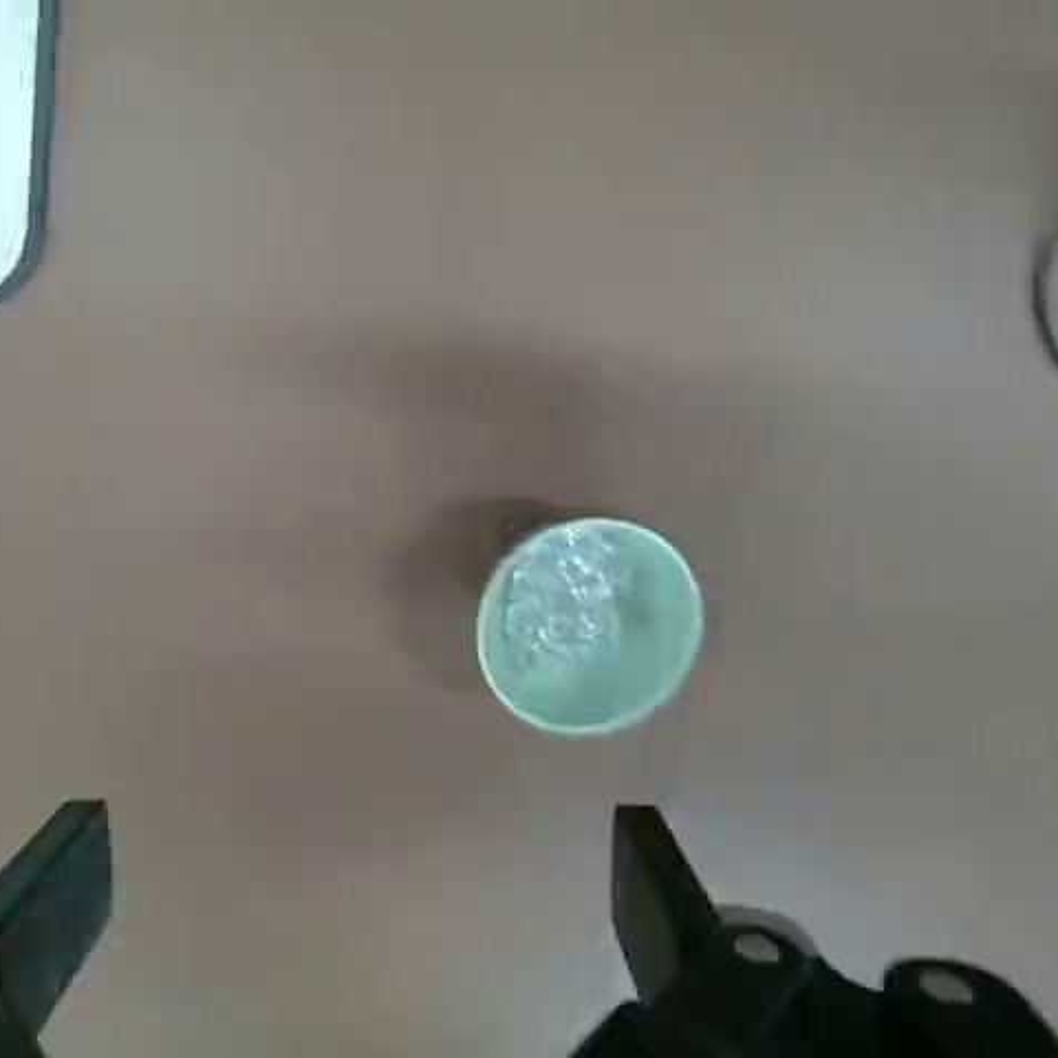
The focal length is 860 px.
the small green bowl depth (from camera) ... 49.0 cm
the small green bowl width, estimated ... 12.9 cm
